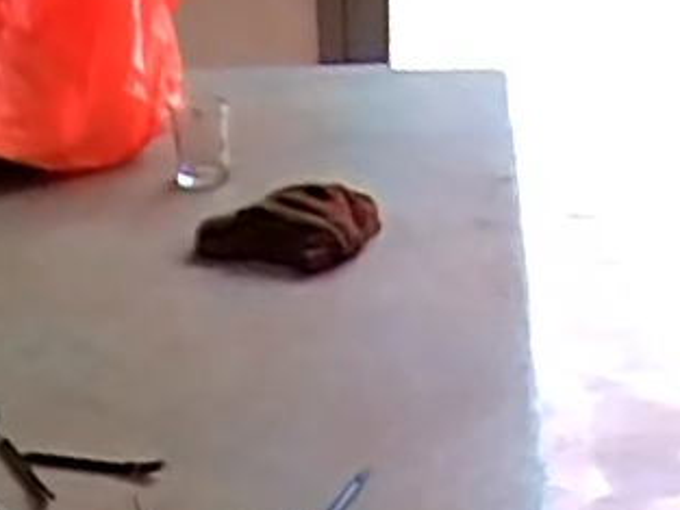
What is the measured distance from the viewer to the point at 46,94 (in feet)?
3.956

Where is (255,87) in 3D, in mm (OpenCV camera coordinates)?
(-80, -157, 1316)

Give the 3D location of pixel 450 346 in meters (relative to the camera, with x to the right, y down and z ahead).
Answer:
(0.074, 0.061, 0.926)

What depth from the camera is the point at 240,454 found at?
33.58 inches

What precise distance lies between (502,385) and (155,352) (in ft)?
0.776

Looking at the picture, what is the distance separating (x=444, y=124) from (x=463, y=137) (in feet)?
0.161

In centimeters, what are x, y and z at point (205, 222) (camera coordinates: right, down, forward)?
(-10.5, -2.5, 107.8)

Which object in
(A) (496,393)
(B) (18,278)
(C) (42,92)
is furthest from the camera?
(C) (42,92)

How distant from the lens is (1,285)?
3.267 ft

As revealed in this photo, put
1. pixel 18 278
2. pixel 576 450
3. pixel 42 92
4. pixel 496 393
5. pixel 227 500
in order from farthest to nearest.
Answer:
1. pixel 576 450
2. pixel 42 92
3. pixel 18 278
4. pixel 496 393
5. pixel 227 500

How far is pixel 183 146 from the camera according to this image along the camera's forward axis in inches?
46.67

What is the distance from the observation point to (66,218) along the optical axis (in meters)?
1.116

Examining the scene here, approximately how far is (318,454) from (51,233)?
35.2 cm

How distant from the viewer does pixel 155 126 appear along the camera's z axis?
3.915 feet

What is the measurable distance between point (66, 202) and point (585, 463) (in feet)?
2.821

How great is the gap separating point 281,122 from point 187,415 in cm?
41.7

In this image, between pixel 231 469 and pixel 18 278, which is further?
pixel 18 278

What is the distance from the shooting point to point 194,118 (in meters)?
1.168

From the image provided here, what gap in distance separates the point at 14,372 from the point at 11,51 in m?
0.400

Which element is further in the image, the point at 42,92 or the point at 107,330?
the point at 42,92

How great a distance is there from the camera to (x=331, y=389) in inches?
35.44

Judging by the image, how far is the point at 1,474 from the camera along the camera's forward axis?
811 millimetres

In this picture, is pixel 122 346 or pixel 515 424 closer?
pixel 515 424
